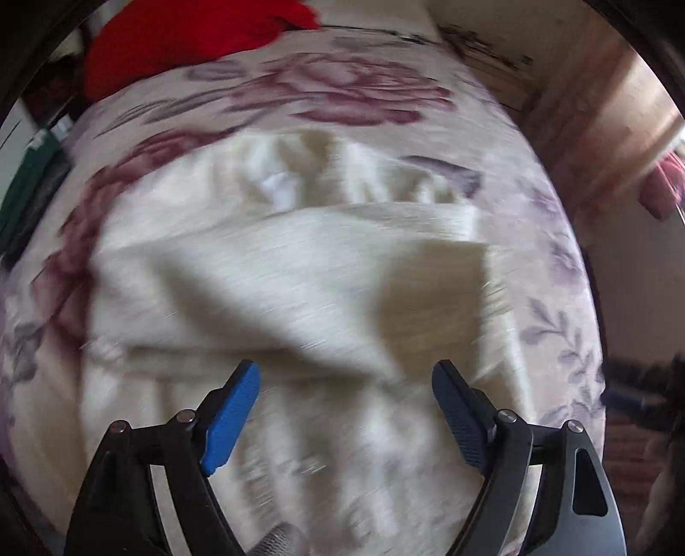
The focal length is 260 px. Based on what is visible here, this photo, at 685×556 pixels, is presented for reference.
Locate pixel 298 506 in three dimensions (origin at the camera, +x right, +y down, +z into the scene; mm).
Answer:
(-35, 177, 154)

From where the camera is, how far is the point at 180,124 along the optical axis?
1.345ft

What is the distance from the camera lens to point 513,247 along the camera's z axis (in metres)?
0.368

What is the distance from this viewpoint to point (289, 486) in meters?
0.163

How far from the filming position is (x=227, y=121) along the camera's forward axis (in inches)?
16.32

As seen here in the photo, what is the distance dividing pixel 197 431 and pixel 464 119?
28.61 inches

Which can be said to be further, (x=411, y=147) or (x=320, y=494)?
(x=411, y=147)

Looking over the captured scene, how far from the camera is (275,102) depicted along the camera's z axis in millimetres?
448

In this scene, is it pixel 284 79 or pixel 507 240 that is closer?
pixel 507 240

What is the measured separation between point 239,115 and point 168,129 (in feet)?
0.564

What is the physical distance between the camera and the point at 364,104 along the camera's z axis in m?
0.466

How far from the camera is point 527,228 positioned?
390 millimetres

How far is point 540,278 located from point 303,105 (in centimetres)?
56.3

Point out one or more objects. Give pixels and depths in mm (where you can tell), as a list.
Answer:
- wooden headboard [497,75]
- floral blanket [342,90]: 481 mm
- red cloth [179,39]
- fluffy white garment [265,273]

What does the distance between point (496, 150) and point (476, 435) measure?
2.056 feet

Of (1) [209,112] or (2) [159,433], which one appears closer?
(2) [159,433]

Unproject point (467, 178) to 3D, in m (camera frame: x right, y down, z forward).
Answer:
(0.234, -0.205, 0.415)

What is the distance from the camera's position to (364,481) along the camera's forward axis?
16.4 centimetres
